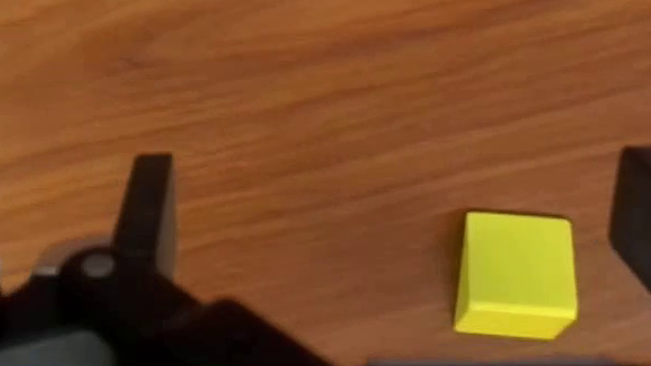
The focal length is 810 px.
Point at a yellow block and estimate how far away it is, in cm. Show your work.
Position in the image: (519, 267)
Endpoints: (513, 338), (525, 214)
Size in the image = sqrt((525 - 513)^2 + (338 - 214)^2) = 125 px
True size: about 4.0 cm
Distance = focal length * true size / size in the image = 810 * 4.0 / 125 = 25.9 cm
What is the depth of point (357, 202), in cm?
25.3
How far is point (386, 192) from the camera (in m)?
0.251
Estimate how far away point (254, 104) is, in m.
0.248
